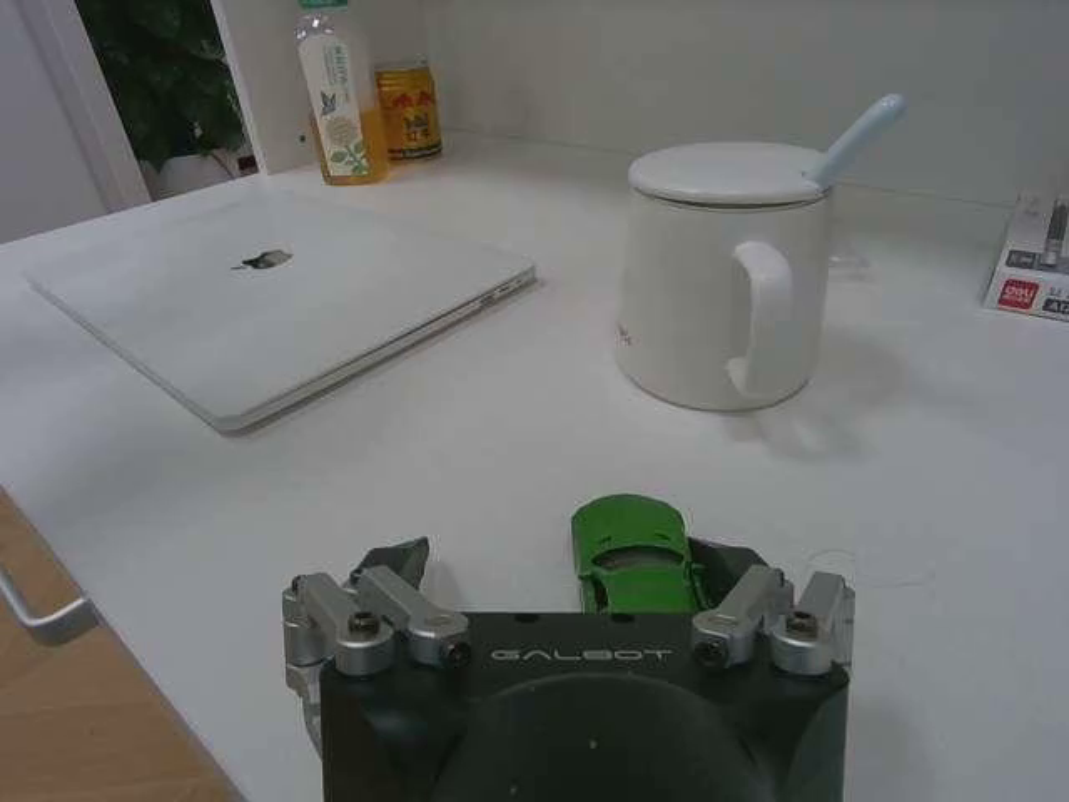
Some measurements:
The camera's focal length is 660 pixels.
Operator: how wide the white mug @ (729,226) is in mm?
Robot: Approximately 82 mm
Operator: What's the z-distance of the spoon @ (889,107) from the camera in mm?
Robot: Approximately 218 mm
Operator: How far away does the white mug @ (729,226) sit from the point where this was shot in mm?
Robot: Approximately 241 mm
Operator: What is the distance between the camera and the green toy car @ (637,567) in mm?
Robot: Approximately 190 mm
